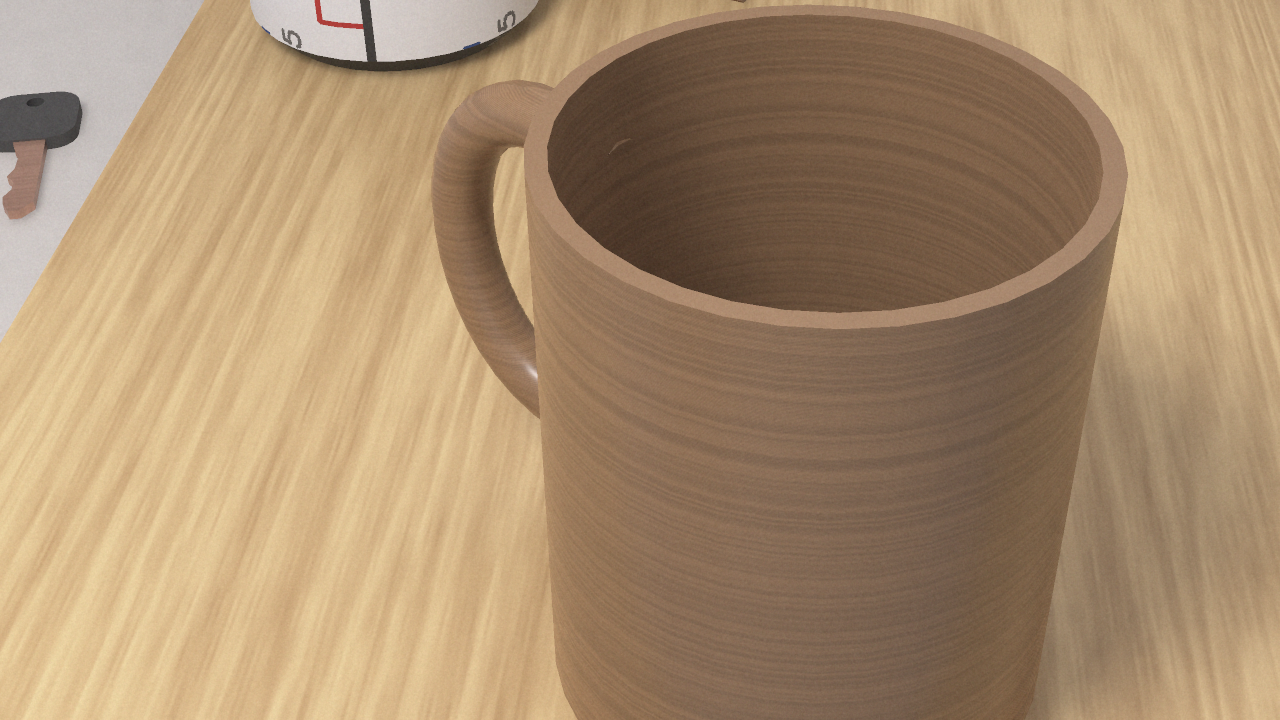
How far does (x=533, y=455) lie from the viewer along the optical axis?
0.322 meters

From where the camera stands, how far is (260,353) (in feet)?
1.136

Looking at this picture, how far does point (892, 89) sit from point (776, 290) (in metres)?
0.041

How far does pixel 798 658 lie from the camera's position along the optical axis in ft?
0.774

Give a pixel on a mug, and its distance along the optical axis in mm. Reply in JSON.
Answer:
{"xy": [794, 435], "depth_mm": 212}

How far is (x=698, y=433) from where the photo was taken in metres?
0.217

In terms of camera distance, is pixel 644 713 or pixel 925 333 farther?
pixel 644 713

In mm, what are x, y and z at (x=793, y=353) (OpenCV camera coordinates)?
(17, -1, 205)

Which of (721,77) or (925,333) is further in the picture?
(721,77)

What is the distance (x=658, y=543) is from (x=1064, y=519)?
60 mm

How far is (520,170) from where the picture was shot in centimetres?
39.5

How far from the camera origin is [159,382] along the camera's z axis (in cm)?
34.0

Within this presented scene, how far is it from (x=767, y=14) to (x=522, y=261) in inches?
4.76

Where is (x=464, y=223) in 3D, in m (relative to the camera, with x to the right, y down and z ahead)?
(-0.028, -0.022, 0.289)

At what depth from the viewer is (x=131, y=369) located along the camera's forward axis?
1.125 feet

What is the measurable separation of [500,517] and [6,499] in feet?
0.283

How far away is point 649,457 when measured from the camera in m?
0.224

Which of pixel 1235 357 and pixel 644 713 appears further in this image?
pixel 1235 357
